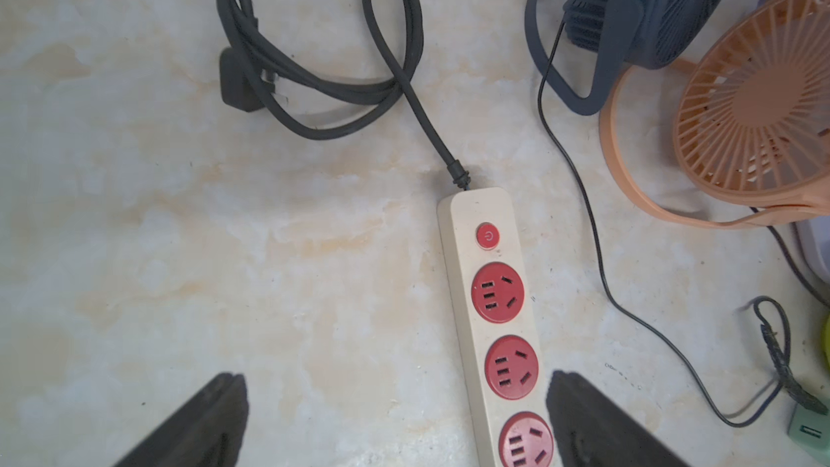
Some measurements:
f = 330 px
### to reach the orange desk fan at pixel (766, 99) do the jaws go right?
Yes.

### In this camera frame, is the orange desk fan at pixel (766, 99) above or below where the gripper is pointing, i.e. should it move up or down? Reply in plain English.
In the camera picture, the jaws need to travel toward the orange desk fan at pixel (766, 99) by going up.

### So how far away from us is the orange desk fan at pixel (766, 99) in this picture? Reply in plain English.
The z-distance from the camera to the orange desk fan at pixel (766, 99) is 20.8 centimetres.

